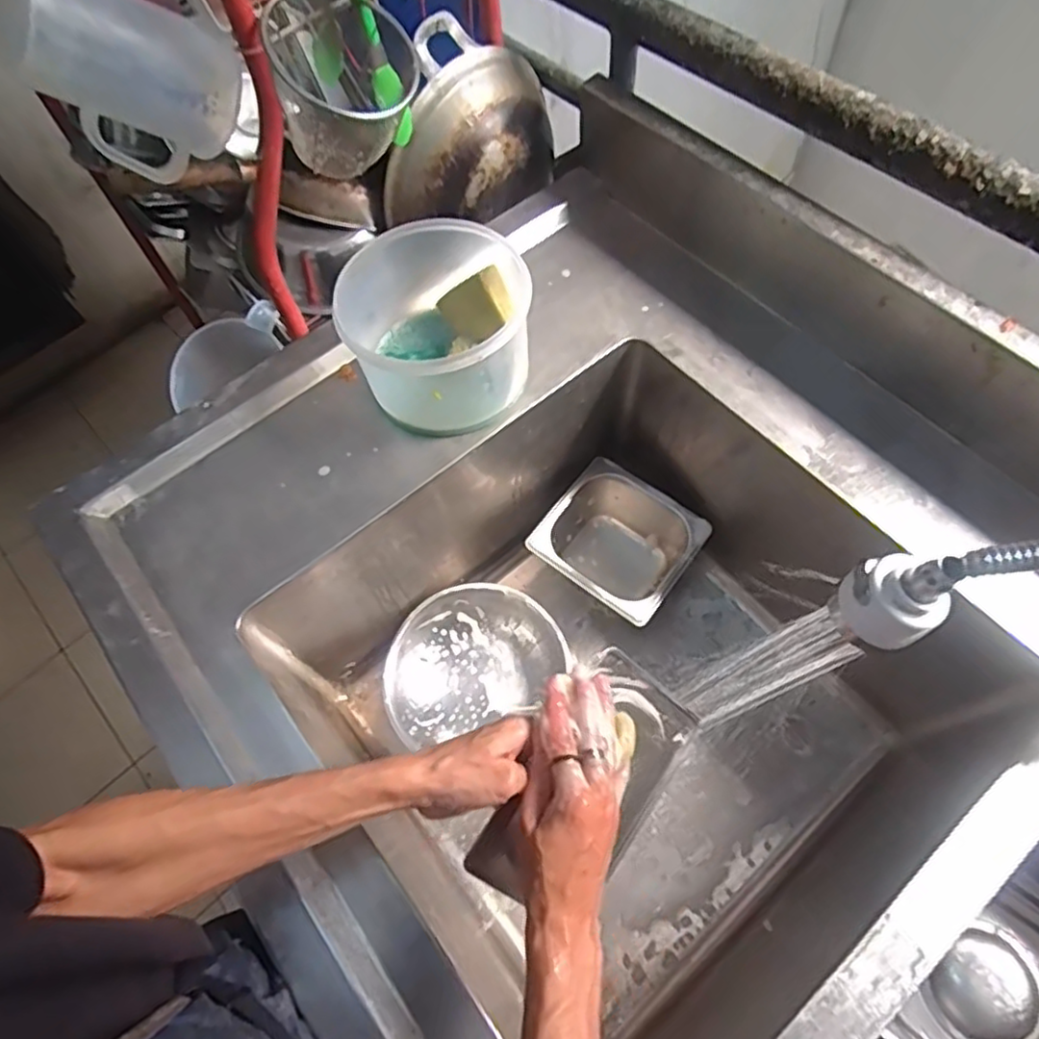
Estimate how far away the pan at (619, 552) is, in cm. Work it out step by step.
Endpoints: (561, 497), (678, 580)
True size ≈ 18.8 cm
Size in pixels = √((678 − 561)² + (580 − 497)²) = 143 px
Focal length ≈ 660 px
Depth = focal length × true size ÷ size in pixels = 660 × 18.8 ÷ 143 = 86.8 cm
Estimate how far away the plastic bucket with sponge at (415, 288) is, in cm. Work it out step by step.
Endpoints: (432, 219), (432, 435)
True size ≈ 21.2 cm
Size in pixels = 435 − 219 = 216 px
Depth = focal length × true size ÷ size in pixels = 660 × 21.2 ÷ 216 = 64.8 cm
